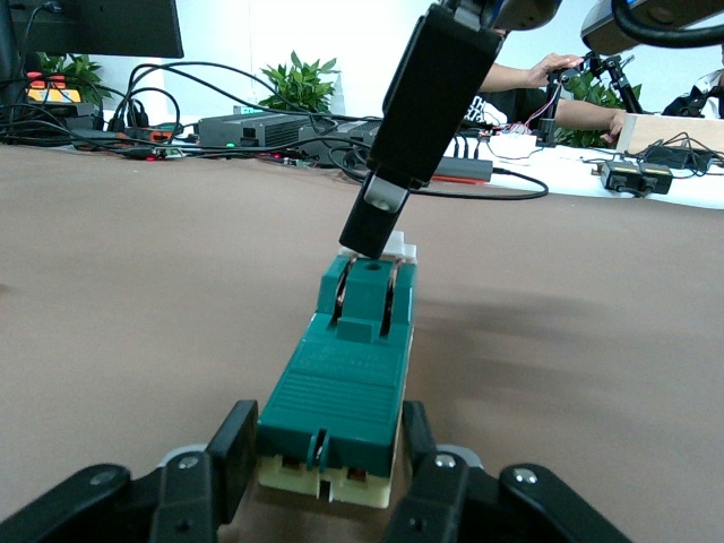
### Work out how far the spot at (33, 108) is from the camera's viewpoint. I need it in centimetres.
75.3 centimetres

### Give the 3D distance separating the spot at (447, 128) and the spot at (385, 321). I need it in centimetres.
8.7 centimetres

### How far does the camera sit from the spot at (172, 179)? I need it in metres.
0.552 metres

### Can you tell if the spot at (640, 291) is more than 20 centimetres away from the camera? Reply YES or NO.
YES

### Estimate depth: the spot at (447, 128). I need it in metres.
0.181 metres

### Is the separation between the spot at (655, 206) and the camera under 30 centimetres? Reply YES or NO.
NO

